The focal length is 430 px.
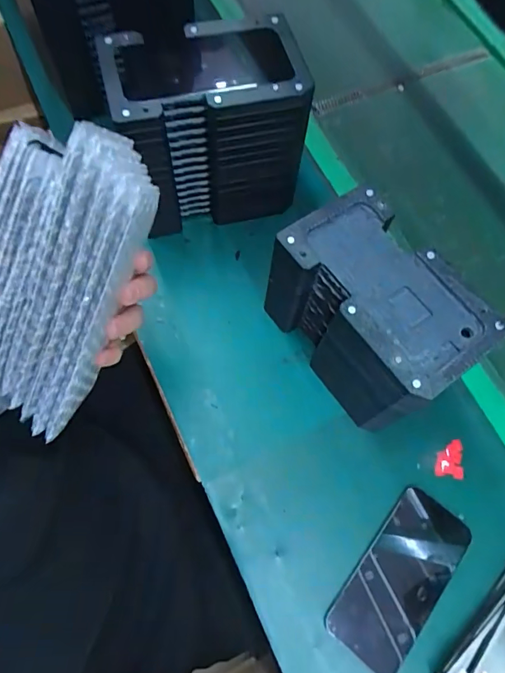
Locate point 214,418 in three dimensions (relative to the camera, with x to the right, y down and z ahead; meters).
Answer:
(-0.041, 0.087, 0.460)

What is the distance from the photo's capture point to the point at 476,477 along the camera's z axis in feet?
1.48

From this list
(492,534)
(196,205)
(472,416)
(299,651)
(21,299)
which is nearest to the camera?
(21,299)

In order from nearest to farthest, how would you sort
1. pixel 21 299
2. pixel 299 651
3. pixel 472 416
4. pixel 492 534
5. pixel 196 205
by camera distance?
1. pixel 21 299
2. pixel 299 651
3. pixel 492 534
4. pixel 472 416
5. pixel 196 205

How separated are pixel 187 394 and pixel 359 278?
21.7 cm

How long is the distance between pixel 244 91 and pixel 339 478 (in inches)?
14.81

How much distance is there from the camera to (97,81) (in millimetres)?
524

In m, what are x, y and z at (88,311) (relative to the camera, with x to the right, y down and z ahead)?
(-0.101, -0.015, 0.270)

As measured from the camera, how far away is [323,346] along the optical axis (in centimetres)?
44.6

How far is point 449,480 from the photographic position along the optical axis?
445 mm

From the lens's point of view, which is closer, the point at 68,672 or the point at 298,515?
the point at 68,672

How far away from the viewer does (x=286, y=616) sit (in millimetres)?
388

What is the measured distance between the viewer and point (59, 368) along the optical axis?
283 millimetres

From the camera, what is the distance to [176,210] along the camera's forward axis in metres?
0.52

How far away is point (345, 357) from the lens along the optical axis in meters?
0.40

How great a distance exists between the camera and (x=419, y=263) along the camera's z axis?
384 millimetres

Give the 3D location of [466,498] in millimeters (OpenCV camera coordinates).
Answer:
(221, 168, 437)

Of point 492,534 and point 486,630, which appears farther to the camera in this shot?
point 492,534

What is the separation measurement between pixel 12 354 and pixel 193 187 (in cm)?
30.3

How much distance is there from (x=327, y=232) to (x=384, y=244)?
0.05 metres

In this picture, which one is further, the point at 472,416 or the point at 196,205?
the point at 196,205

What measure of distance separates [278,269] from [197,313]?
13.2cm

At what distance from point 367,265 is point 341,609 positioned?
0.31 metres
